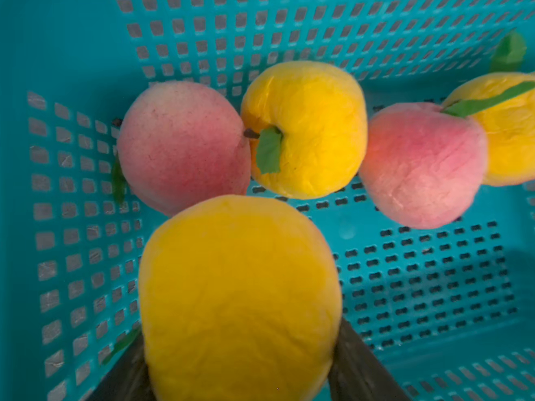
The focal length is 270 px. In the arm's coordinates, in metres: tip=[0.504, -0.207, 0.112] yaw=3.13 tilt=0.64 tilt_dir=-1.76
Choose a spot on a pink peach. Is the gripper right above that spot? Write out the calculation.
Pink peach: at (183, 147)
Going straight down, the gripper lands at: (245, 327)
Offset right in the picture ≈ -0.025 m
Offset up in the picture ≈ 0.067 m
Picture right, in the arm's axes = (cos(yaw), sin(yaw)) = (cos(3.13), sin(3.13)) = (-1.000, 0.012)
Picture up, in the arm's axes = (-sin(yaw), cos(yaw)) = (-0.012, -1.000)
Move = offset right × picture right + offset up × picture up = -0.025 × (-1.000, 0.012) + 0.067 × (-0.012, -1.000) = (0.024, -0.067) m
Target = tip + move = (0.504, -0.207) + (0.024, -0.067) = (0.528, -0.274) m
Length of the move = √(0.024² + (-0.067)²) = 0.071 m
Lined up (within 0.02 m)? 0.071 ≥ 0.02, so no
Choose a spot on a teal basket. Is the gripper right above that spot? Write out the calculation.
Teal basket: at (490, 306)
Going straight down, the gripper lands at: (245, 327)
Offset right in the picture ≈ 0.202 m
Offset up in the picture ≈ -0.028 m (measured in the arm's xy plane; from this camera angle, the point appears above the landing spot)
Picture right, in the arm's axes = (cos(yaw), sin(yaw)) = (cos(3.13), sin(3.13)) = (-1.000, 0.012)
Picture up, in the arm's axes = (-sin(yaw), cos(yaw)) = (-0.012, -1.000)
Move = offset right × picture right + offset up × picture up = 0.202 × (-1.000, 0.012) + (-0.028) × (-0.012, -1.000) = (-0.202, 0.030) m
Target = tip + move = (0.504, -0.207) + (-0.202, 0.030) = (0.302, -0.177) m
Length of the move = √((-0.202)² + 0.030²) = 0.204 m
Lined up (within 0.02 m)? 0.204 ≥ 0.02, so no
